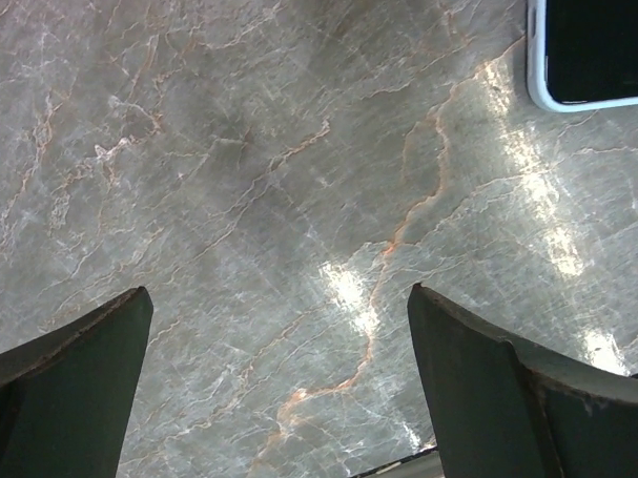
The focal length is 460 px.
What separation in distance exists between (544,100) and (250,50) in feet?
0.427

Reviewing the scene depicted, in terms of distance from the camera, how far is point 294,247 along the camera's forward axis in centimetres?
22.9

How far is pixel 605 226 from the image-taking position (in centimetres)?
22.6

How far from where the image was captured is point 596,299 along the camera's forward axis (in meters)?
0.237

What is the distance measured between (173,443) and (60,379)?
0.205 meters

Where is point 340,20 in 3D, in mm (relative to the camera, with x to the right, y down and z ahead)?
(9, -96, 200)

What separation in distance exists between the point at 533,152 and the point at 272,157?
0.121m

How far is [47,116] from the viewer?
0.210 meters

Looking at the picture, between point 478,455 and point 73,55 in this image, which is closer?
point 478,455

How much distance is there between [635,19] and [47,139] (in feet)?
0.871

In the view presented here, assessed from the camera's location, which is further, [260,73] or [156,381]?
[156,381]

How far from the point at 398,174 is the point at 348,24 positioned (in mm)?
71

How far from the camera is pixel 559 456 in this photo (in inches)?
2.83

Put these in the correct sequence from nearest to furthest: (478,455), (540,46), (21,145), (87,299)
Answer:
1. (478,455)
2. (540,46)
3. (21,145)
4. (87,299)

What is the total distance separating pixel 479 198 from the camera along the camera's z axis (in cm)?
22.2

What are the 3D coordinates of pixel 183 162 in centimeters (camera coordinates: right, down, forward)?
(-6.6, -3.7, 21.7)

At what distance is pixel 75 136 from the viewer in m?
0.213

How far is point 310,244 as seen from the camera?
22.8 centimetres

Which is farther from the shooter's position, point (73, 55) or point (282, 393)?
point (282, 393)

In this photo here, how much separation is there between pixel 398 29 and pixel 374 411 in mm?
196

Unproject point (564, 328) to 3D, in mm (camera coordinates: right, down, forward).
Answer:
(126, 46, 241)

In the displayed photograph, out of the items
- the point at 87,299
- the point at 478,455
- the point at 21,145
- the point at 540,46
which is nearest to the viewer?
the point at 478,455

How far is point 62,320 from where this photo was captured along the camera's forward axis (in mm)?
240
